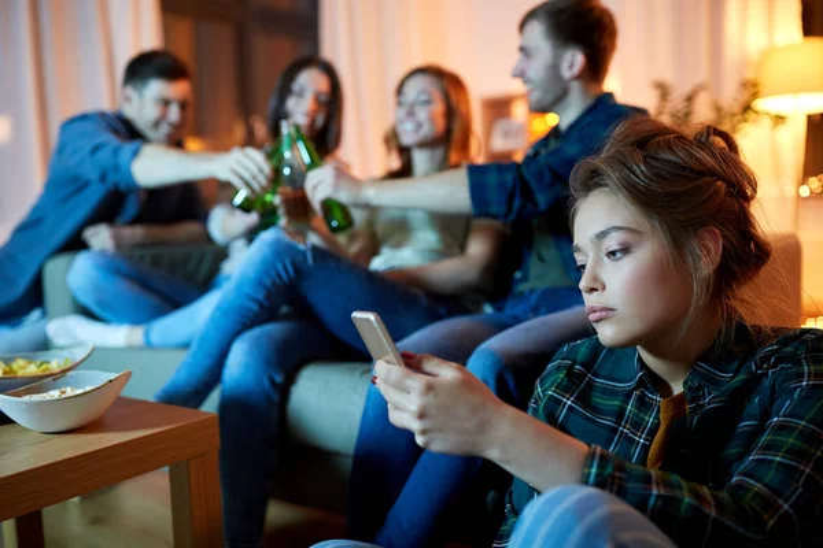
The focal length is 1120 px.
Please determine how far apart the green beer bottle seen at x=277, y=180 and the smartphone seen at x=376, y=337 are. Report lengths in centimetres. Leave out the unit.
=> 87
Which one is deeper in the image, the smartphone seen at x=376, y=337 or the green beer bottle seen at x=277, y=180?
=> green beer bottle
